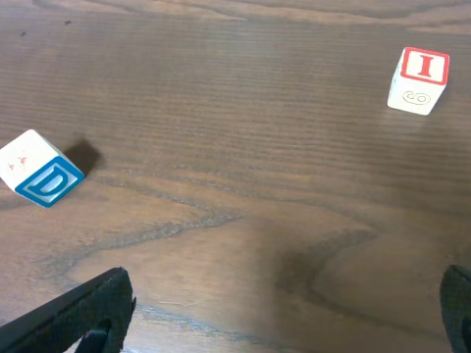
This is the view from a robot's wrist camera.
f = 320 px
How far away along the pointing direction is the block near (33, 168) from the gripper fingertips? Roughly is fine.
roughly 92mm
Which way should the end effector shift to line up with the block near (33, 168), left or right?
left
